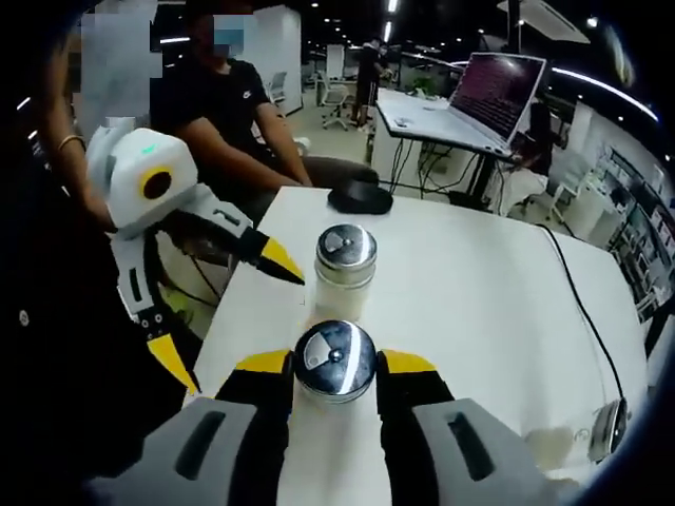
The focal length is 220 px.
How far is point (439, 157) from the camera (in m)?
1.938
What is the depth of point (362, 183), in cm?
35.4
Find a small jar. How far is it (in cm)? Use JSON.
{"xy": [345, 248], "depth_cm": 15.8}
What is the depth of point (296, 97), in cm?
379.4
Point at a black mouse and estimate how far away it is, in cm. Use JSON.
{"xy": [354, 197], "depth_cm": 33.1}
